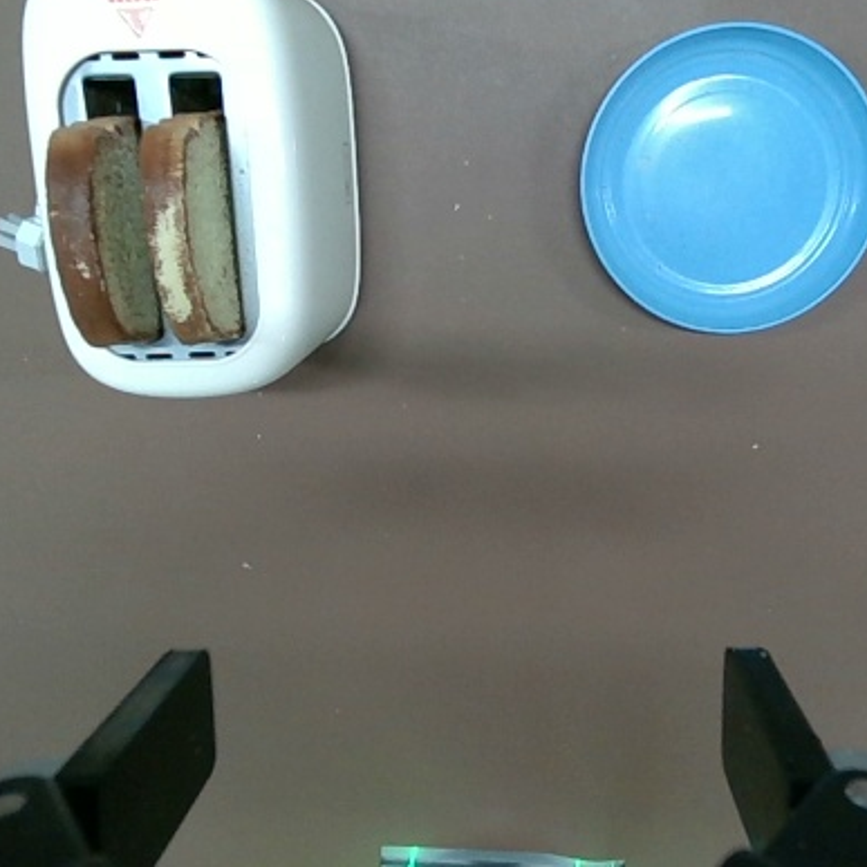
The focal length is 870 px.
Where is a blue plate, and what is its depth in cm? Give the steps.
Position in the image: (733, 160)
Endpoints: (732, 23), (732, 332)
Span in pixels = 332 − 23 = 309 px
Physical span ≈ 19.8 cm
Distance = focal length × physical span / span in pixels = 870 × 19.8 / 309 = 55.7 cm
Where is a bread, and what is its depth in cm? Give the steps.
Position in the image: (92, 166)
Endpoints: (86, 122), (113, 344)
Span in pixels = √((113 − 86)² + (344 − 122)²) = 224 px
Physical span ≈ 9.9 cm
Distance = focal length × physical span / span in pixels = 870 × 9.9 / 224 = 38.5 cm
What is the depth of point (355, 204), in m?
0.558
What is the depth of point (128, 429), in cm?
61.1
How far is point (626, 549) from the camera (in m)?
0.634
